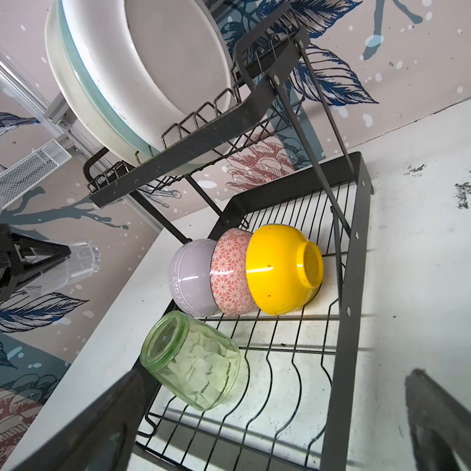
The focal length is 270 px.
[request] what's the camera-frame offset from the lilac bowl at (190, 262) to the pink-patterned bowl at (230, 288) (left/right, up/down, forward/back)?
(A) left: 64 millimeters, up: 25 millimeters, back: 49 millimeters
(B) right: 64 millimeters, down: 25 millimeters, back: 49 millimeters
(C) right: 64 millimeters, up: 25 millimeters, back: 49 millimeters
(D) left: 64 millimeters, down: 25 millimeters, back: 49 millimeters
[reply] (B)
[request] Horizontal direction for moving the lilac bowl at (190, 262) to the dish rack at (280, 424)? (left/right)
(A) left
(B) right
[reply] (B)
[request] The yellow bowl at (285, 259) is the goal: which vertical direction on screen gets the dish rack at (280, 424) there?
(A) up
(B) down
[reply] (A)
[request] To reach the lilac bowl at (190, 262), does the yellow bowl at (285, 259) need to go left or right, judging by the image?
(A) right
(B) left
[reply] (B)
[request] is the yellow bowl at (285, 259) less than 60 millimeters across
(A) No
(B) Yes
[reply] (A)
